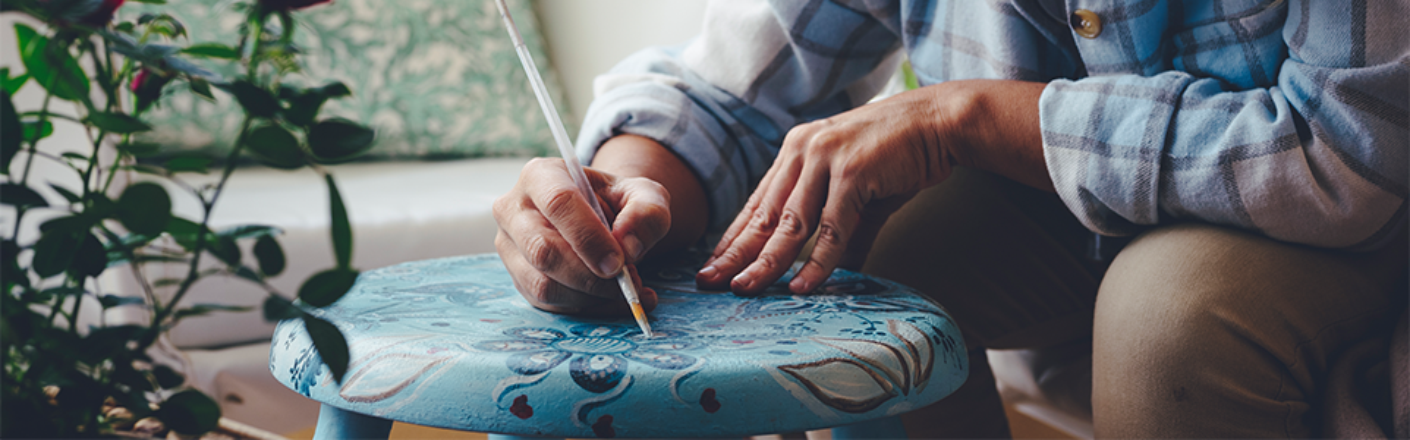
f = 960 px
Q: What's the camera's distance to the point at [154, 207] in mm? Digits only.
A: 415
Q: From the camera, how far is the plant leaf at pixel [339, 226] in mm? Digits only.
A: 402
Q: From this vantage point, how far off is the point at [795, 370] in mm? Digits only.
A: 507
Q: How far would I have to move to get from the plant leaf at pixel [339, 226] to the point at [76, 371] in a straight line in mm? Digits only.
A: 150
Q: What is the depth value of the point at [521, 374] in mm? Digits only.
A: 498
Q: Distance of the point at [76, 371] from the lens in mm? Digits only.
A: 434
